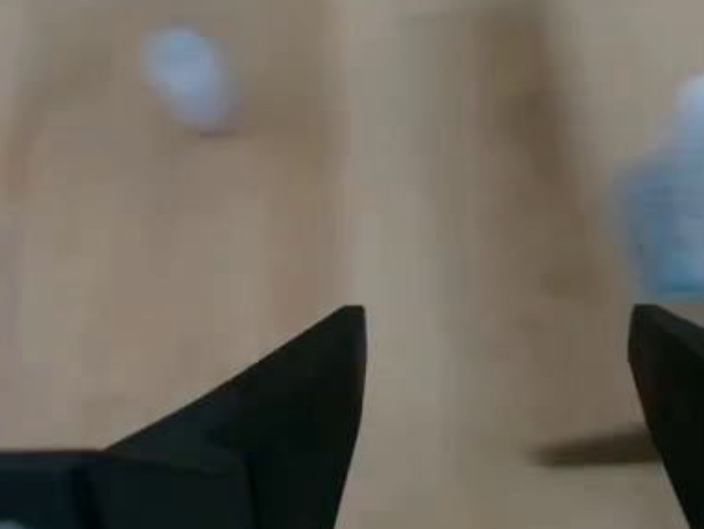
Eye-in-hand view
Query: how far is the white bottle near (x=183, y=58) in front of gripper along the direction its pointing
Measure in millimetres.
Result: Roughly 231 millimetres.
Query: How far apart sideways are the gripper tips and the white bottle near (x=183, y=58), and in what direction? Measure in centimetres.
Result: Left: 14.7 centimetres.
